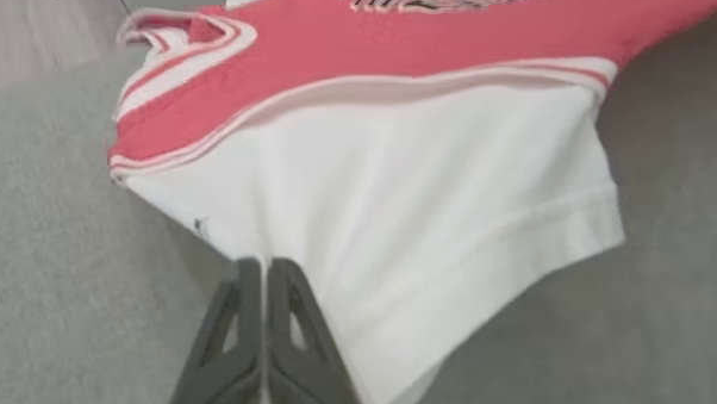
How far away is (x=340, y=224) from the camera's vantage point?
147mm

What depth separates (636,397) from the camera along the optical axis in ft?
0.599

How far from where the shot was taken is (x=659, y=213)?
22.5 cm

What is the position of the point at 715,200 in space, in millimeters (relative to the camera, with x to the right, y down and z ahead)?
(127, 0, 230)

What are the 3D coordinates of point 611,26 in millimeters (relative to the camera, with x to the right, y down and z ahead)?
(92, -64, 235)

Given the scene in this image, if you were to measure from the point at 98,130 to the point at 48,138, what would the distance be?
0.024 meters

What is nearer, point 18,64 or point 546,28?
point 546,28

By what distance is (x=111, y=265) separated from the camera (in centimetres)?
20.3

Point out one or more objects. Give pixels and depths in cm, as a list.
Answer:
- white sleeve (438, 216): 15.3 cm

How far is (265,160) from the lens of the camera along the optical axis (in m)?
0.170

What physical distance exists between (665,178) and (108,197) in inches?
8.43

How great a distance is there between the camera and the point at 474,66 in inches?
8.36

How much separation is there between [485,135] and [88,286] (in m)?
0.143

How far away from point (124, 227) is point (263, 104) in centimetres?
7.3

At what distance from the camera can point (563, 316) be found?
19.7 cm

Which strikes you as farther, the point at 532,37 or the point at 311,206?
the point at 532,37

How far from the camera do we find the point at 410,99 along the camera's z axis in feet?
0.630
